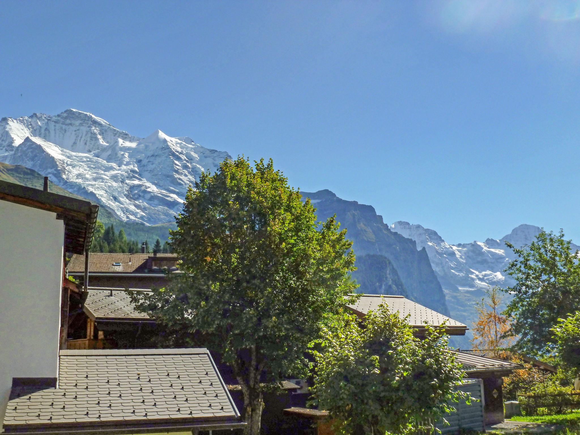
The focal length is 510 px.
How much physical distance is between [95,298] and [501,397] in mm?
23329

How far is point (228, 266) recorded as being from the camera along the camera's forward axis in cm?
2177

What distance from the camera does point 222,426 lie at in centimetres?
1140

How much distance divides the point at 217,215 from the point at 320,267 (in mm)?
5112

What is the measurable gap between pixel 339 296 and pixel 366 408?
31.1 feet

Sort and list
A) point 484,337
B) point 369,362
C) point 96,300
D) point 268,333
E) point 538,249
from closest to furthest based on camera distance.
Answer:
point 369,362, point 268,333, point 96,300, point 538,249, point 484,337

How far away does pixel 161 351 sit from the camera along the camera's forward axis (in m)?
14.5

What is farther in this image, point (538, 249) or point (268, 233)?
point (538, 249)

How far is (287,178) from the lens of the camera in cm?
2527

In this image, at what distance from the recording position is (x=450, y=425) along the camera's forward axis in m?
25.0

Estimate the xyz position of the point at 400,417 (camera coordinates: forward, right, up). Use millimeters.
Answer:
(13938, 3025, -5471)

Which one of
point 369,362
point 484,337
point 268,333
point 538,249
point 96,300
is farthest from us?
point 484,337

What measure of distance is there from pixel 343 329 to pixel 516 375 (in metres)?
31.7

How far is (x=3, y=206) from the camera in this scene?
12602 mm

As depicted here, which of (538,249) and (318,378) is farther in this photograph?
(538,249)

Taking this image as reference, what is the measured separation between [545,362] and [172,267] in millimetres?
39509

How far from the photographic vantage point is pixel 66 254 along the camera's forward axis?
19359mm

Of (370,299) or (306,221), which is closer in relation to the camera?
(306,221)

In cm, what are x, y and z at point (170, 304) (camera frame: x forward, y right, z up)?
(2167, -508, -369)

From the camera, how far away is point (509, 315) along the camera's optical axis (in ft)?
113

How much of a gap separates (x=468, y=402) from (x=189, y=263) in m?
12.9

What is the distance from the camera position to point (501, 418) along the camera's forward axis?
28.9 metres

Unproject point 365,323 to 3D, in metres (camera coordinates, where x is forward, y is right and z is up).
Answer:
(15.74, 2.34, -3.29)
